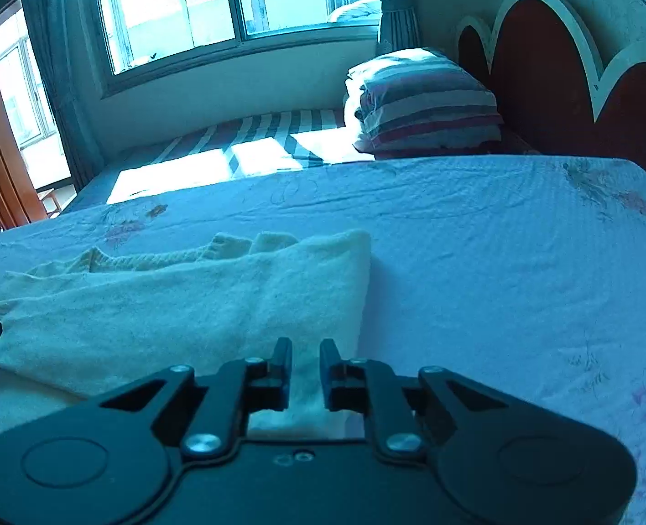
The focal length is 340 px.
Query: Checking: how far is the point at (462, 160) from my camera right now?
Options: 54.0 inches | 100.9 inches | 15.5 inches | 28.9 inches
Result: 15.5 inches
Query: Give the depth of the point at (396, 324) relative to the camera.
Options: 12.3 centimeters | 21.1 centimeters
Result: 21.1 centimeters
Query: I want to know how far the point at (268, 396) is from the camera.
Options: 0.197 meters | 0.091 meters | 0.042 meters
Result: 0.091 meters
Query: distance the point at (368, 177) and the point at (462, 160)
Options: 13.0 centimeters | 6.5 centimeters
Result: 13.0 centimeters
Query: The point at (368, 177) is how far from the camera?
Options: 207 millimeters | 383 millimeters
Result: 383 millimeters
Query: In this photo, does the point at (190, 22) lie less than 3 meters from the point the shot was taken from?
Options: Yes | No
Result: Yes
